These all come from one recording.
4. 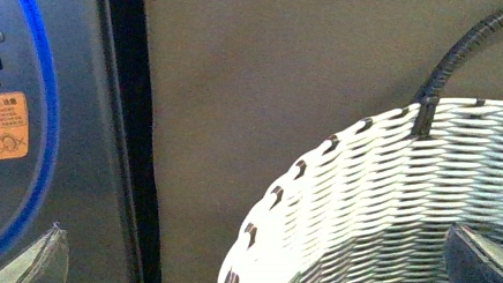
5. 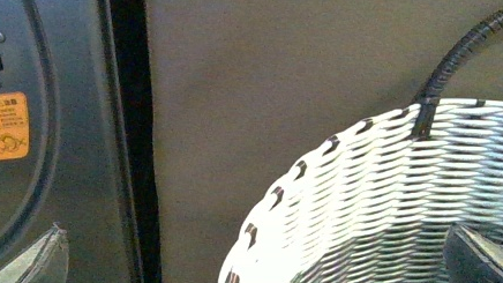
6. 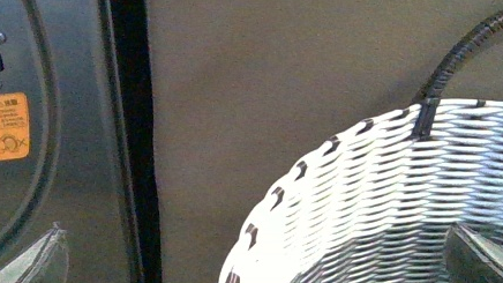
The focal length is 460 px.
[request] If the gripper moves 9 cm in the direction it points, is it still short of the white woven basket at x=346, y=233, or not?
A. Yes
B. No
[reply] A
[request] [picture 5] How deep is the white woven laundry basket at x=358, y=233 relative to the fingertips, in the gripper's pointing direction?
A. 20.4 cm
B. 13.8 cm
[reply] A
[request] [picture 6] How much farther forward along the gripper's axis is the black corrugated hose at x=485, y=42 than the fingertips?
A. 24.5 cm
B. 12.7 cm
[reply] A
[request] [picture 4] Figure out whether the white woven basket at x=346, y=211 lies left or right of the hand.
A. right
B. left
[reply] A
